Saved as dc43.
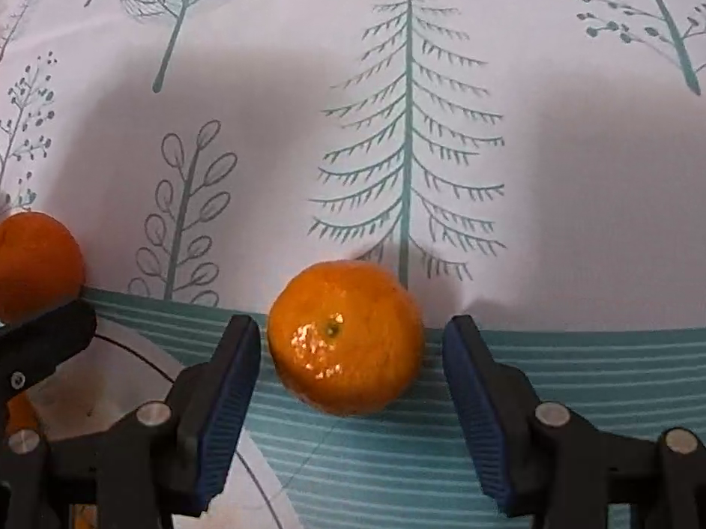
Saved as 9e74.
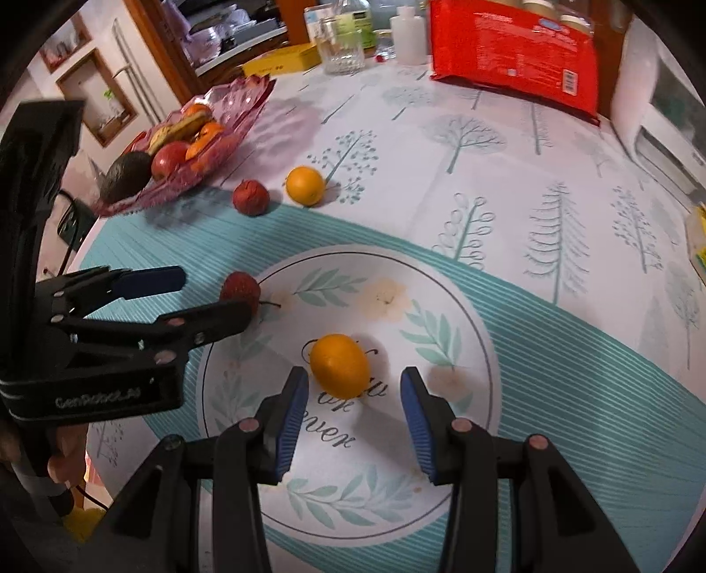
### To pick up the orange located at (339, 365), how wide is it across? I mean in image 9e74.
3.8cm

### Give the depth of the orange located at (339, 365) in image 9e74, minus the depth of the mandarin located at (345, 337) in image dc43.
3.7cm

